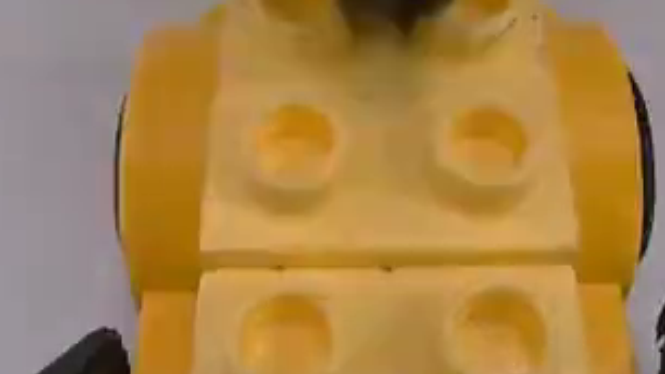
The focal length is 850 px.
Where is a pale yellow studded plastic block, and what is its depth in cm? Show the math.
Location: (370, 153)
Edges: (214, 105), (557, 101)
Span in pixels = sqrt((557 - 214)^2 + (105 - 101)^2) = 343 px
True span ≈ 3.0 cm
Distance = focal length * true span / span in pixels = 850 * 3.0 / 343 = 7.4 cm
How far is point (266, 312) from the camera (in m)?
0.065
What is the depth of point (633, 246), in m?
0.080
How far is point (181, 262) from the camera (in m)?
0.076
